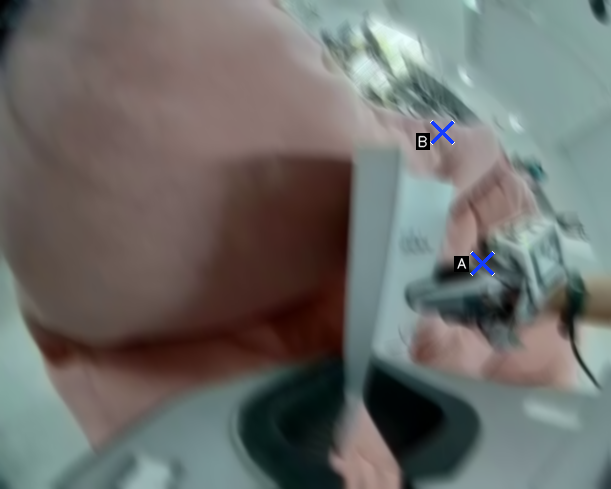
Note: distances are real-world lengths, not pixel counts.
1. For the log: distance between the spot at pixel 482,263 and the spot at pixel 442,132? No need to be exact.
About 9 inches.
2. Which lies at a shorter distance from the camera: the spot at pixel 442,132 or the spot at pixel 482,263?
The spot at pixel 482,263.
